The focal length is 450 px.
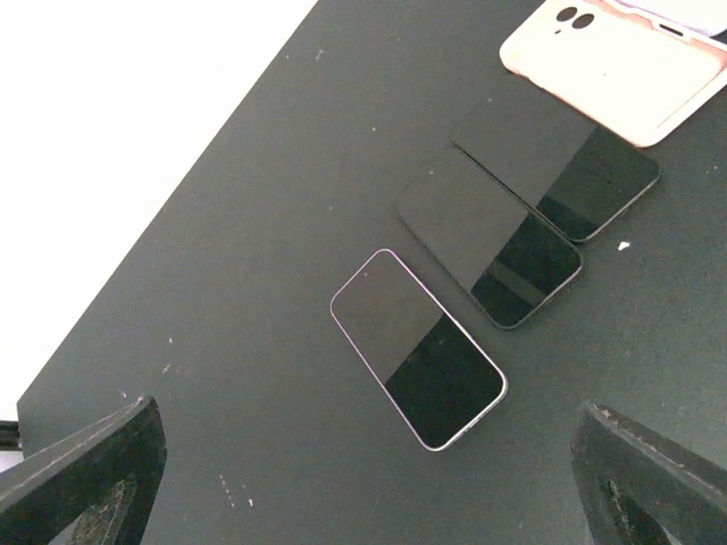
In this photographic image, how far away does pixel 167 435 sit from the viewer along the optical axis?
43.3cm

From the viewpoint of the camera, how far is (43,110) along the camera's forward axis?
1.501ft

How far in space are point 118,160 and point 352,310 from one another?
1.202ft

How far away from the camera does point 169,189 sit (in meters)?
0.584

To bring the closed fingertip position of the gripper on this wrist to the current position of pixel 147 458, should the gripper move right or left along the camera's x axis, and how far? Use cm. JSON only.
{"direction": "left", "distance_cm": 4.4}

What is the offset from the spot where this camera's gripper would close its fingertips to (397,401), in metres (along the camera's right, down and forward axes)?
(0.022, 0.056, 0.219)

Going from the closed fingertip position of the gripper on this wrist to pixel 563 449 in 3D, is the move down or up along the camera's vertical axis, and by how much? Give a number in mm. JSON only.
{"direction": "down", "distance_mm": 67}

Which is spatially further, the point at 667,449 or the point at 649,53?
the point at 649,53

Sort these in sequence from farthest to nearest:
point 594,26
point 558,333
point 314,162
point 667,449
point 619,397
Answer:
point 314,162 → point 594,26 → point 558,333 → point 619,397 → point 667,449

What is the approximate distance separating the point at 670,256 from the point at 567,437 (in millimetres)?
122

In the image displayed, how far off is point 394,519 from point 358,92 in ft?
1.258

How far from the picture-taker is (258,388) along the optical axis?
391 millimetres

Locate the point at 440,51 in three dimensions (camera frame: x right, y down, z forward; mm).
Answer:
(70, -208, 411)

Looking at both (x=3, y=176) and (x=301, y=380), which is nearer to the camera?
(x=301, y=380)

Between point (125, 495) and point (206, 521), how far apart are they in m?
0.346

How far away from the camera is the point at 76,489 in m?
0.069

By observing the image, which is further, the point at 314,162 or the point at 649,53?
the point at 314,162

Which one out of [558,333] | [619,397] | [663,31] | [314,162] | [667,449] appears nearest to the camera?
[667,449]

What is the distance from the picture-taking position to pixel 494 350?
29.5 centimetres

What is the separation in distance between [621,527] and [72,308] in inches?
26.82

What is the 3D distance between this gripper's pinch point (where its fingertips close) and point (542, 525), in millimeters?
211

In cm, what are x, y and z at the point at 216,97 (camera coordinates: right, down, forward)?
(-18.5, -22.3, 55.3)

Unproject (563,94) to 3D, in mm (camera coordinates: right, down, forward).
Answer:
(146, -133, 324)

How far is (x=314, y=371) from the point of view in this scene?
1.200ft

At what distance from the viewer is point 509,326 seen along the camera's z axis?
0.957ft

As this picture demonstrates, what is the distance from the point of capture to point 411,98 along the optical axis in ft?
1.347

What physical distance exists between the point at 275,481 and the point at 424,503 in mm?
128
